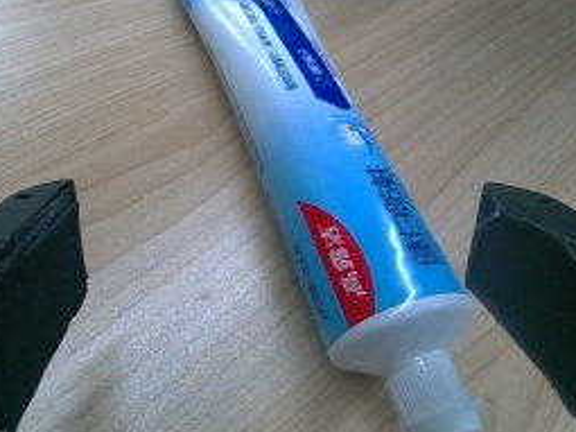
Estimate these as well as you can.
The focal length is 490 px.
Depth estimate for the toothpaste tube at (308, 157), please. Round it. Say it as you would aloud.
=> fourteen centimetres
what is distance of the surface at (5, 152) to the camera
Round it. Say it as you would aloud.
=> fifteen centimetres
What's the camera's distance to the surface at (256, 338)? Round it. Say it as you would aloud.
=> fourteen centimetres
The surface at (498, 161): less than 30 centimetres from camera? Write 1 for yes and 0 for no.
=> 1
